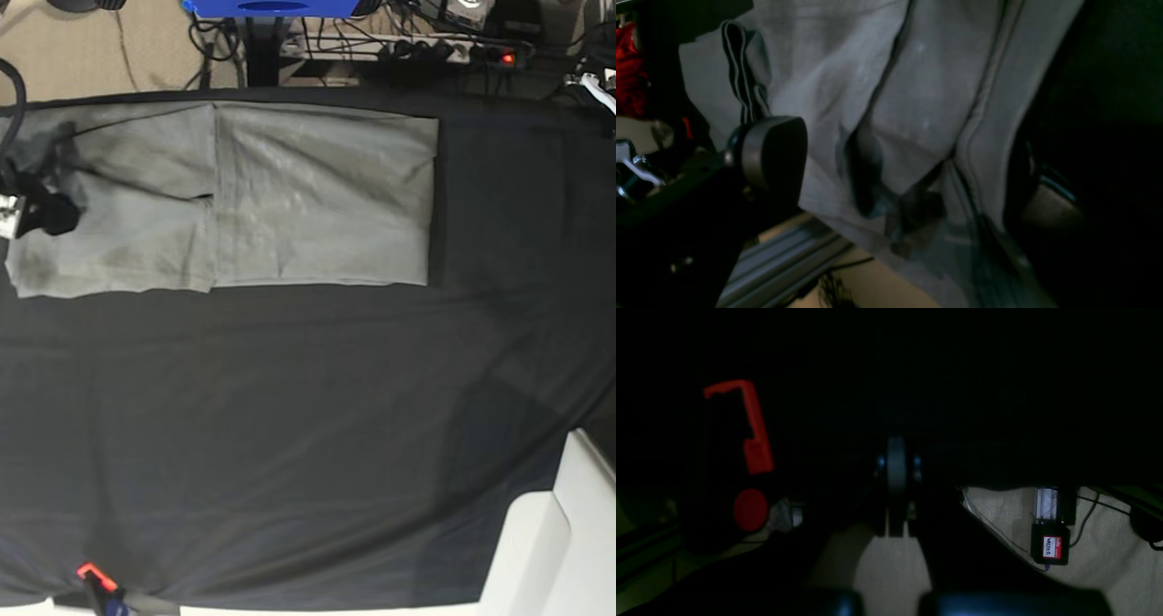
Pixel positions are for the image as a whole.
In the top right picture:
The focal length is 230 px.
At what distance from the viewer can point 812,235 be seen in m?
0.34

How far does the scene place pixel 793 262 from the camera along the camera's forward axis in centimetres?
30.8

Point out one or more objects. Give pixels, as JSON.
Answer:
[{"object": "rumpled grey cloth", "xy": [855, 76]}]

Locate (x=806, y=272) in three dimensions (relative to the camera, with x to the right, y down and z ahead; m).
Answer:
(-0.116, 0.163, 0.323)

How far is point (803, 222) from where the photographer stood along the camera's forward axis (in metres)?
0.36

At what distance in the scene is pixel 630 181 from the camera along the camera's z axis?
0.44 metres

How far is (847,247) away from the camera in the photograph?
37.1 cm

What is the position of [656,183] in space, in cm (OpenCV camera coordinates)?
(-47.5, 5.9, 47.0)

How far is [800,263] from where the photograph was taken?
31.4 cm

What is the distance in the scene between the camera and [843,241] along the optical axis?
362 mm

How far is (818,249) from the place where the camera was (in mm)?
333
